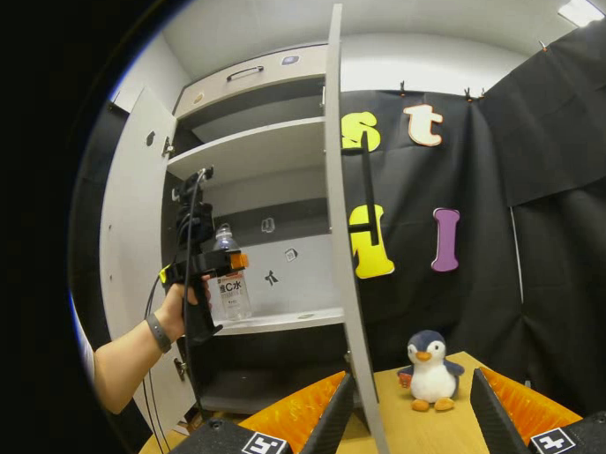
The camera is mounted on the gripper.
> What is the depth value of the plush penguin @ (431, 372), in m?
0.48m.
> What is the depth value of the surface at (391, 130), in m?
1.10m.
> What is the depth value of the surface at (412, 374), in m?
0.54m.
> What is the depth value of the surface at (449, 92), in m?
1.15m.
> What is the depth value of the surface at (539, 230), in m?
0.76m.
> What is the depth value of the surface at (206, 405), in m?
0.56m.
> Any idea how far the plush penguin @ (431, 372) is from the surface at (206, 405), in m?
approx 0.66m
